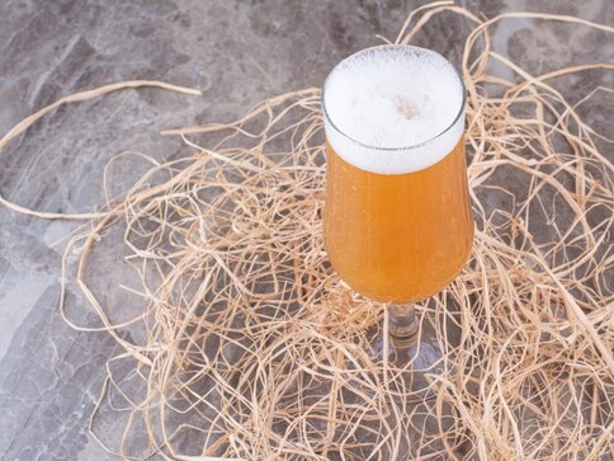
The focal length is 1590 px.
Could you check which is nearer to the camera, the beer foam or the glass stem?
The nearer one is the beer foam.
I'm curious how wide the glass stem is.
About 1.5 centimeters, judging by the image.
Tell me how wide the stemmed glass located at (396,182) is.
Maybe 6.1 centimeters.
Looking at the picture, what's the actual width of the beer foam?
Close to 6.1 centimeters.
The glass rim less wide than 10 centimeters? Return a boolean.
true
